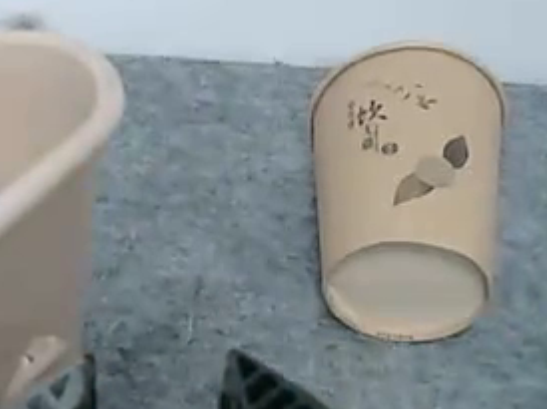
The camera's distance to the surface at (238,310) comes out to twenty-five centimetres.
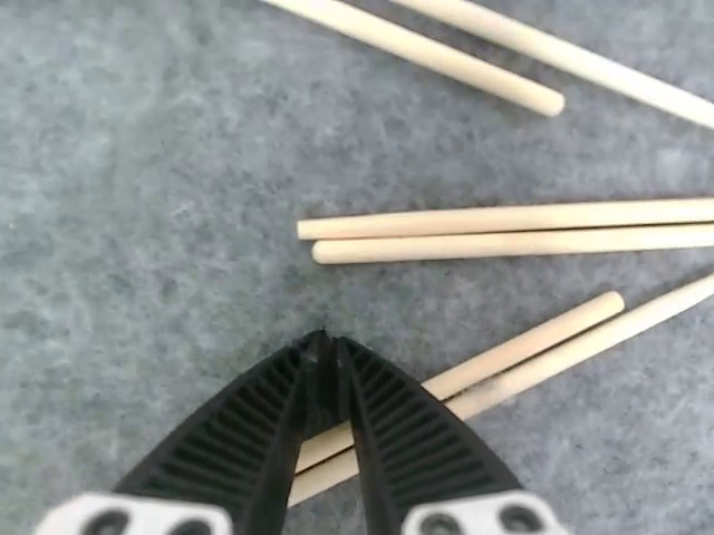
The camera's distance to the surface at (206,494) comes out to eight centimetres.
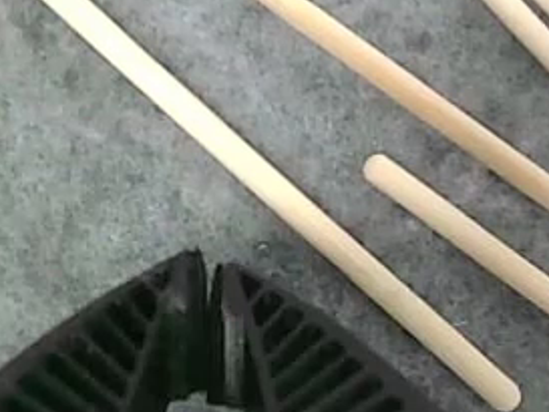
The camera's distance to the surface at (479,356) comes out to sixteen centimetres.
